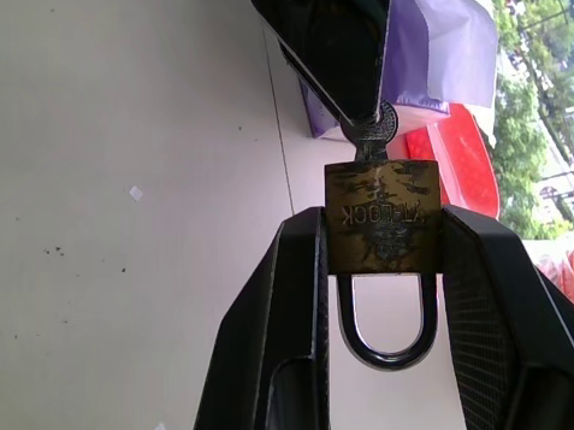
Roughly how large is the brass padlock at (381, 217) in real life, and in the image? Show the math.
Real size ≈ 2.2 cm
Edge pixels: (326, 217), (439, 217)
Apparent size = 439 − 326 = 113 px
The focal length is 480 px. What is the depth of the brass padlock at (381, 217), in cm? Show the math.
Depth = focal length × real size ÷ apparent size = 480 × 2.2 ÷ 113 = 9.3 cm
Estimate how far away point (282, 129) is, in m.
0.289
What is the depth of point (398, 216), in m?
0.094
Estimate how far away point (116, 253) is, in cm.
17.7
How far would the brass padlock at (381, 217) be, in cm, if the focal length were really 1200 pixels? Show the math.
Depth = focal length × real size ÷ apparent size = 1200 × 2.2 ÷ 113 = 23.4 cm
